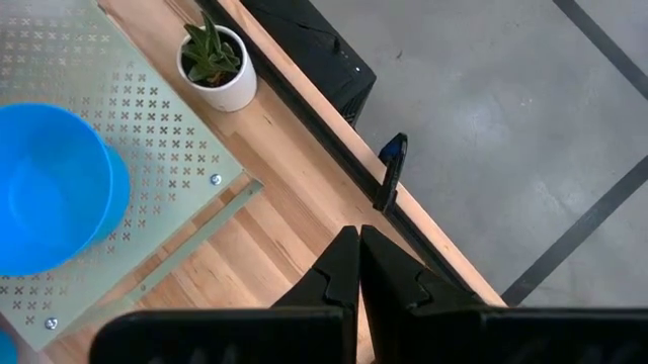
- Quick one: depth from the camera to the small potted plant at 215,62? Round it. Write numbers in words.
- Thirty-five centimetres.
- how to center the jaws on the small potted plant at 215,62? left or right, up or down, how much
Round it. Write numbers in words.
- Left by thirteen centimetres, up by five centimetres.
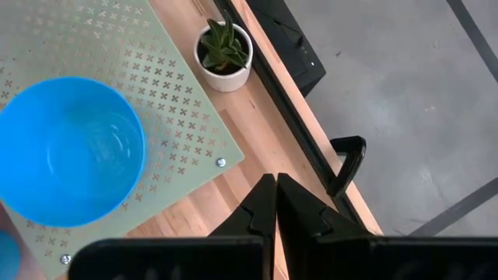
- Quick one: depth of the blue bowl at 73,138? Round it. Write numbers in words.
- Twenty-four centimetres.
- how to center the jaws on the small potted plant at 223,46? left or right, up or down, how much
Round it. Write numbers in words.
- Left by five centimetres, up by six centimetres.
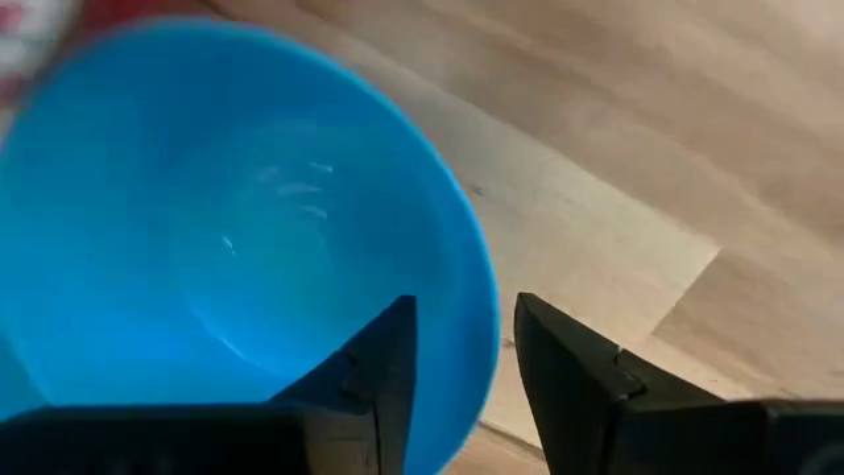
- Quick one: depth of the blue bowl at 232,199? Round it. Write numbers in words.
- Thirteen centimetres.
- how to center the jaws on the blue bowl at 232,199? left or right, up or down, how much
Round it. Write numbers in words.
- Left by seven centimetres, up by two centimetres.
